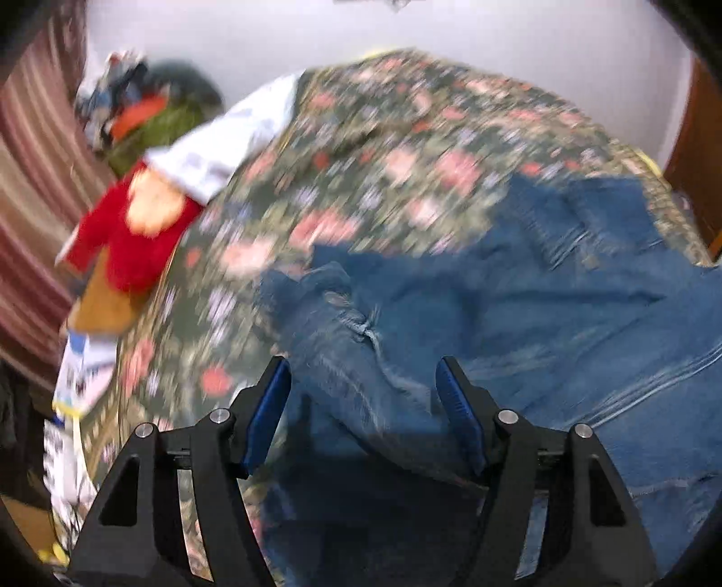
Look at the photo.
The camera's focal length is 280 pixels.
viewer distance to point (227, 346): 18 cm
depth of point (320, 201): 30 cm
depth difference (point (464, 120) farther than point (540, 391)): 27 cm
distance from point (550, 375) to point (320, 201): 28 cm
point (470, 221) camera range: 27 cm
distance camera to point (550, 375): 15 cm
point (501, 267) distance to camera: 21 cm
